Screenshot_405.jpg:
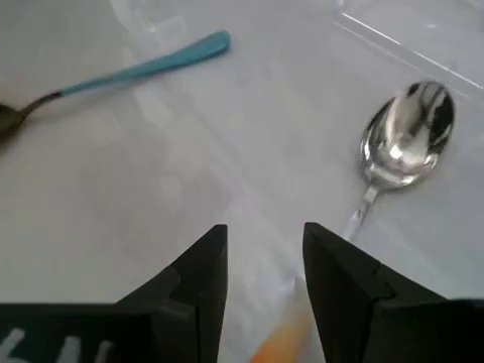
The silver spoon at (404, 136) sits 6 inches from the camera.
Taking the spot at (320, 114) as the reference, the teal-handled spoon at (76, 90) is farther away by 1 inch.
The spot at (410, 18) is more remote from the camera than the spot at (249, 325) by 4 inches.
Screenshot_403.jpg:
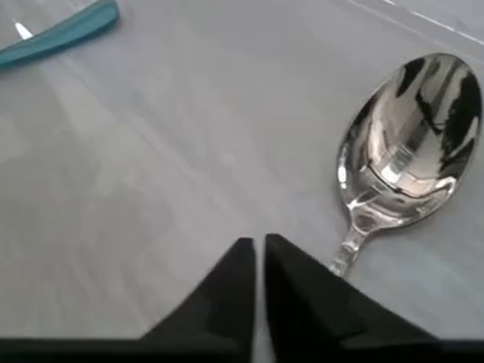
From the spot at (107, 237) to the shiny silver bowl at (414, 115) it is 4 inches.
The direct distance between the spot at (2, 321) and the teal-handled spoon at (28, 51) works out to 4 inches.
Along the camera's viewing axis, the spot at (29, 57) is 6 inches out.
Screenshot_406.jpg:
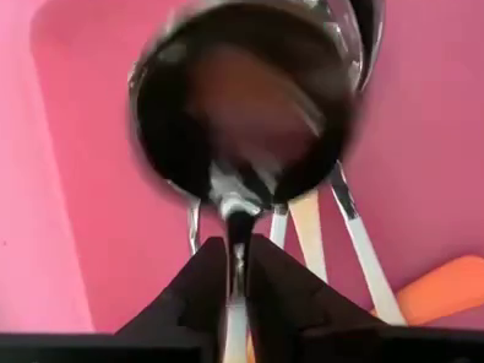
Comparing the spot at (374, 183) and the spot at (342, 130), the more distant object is the spot at (374, 183).
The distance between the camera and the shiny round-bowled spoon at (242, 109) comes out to 3 inches.
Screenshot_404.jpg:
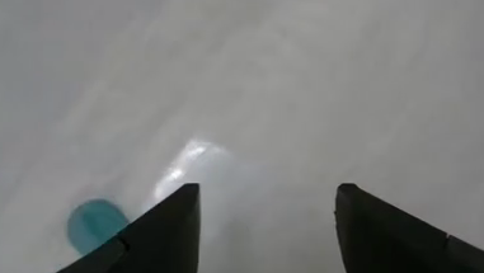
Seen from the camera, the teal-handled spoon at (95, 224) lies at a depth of 6 inches.
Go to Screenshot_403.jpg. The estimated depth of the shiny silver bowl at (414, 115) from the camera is 5 inches.
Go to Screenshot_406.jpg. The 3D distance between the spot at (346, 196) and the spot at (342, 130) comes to 2 inches.
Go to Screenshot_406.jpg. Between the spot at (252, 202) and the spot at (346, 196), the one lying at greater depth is the spot at (346, 196).
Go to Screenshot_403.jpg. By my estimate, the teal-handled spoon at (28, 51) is 6 inches from the camera.
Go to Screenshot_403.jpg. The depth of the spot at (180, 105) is 5 inches.
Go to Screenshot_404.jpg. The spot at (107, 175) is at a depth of 6 inches.
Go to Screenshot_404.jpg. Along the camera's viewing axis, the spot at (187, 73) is 6 inches out.
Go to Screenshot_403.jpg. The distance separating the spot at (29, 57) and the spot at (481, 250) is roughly 6 inches.
